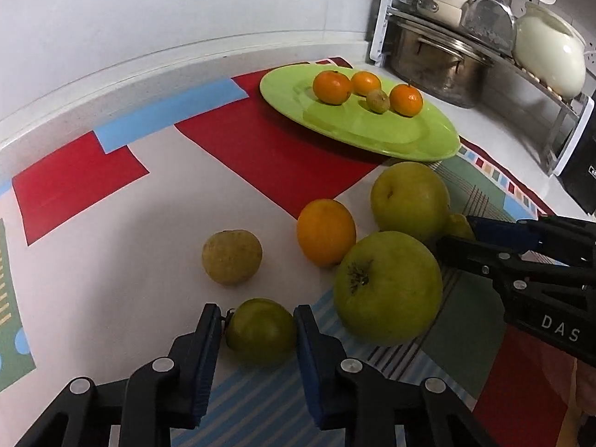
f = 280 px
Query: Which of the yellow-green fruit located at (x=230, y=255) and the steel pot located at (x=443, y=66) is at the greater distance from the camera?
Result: the steel pot
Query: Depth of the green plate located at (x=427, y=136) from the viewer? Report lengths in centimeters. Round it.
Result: around 24 centimeters
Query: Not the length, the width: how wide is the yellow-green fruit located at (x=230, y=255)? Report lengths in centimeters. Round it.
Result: around 3 centimeters
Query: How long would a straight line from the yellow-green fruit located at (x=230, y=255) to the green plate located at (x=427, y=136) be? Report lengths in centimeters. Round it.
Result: around 25 centimeters
